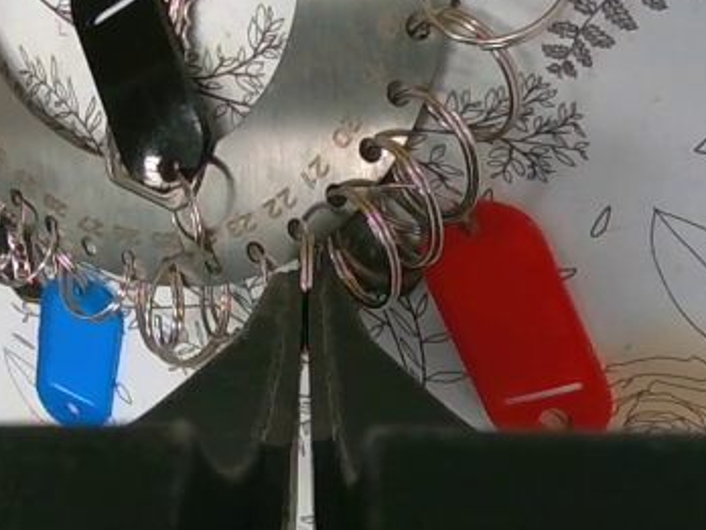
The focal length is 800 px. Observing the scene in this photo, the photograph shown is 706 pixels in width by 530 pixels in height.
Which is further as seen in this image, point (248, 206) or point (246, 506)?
point (248, 206)

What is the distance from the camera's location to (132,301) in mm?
184

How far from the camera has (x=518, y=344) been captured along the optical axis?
14.0cm

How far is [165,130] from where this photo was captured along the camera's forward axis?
0.496ft

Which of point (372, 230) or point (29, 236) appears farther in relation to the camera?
point (29, 236)

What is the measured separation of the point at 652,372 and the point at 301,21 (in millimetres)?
83

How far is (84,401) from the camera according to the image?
20.5 cm

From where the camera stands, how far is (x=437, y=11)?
0.405 ft

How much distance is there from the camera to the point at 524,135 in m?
0.129

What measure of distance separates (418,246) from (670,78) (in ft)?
0.162

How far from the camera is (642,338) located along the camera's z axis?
0.135 metres

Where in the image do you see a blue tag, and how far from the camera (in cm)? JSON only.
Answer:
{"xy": [78, 348], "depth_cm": 19.6}

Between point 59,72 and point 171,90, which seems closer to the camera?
point 171,90

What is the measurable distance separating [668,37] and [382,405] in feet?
0.228

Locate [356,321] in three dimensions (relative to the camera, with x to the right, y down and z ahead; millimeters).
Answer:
(0, 8, 116)

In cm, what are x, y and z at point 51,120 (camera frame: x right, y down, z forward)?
(-6.8, -3.2, 17.4)

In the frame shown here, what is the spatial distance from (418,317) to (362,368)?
5.5 centimetres

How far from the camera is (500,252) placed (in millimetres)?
136

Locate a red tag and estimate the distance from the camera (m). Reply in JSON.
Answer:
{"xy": [518, 313], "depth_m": 0.138}
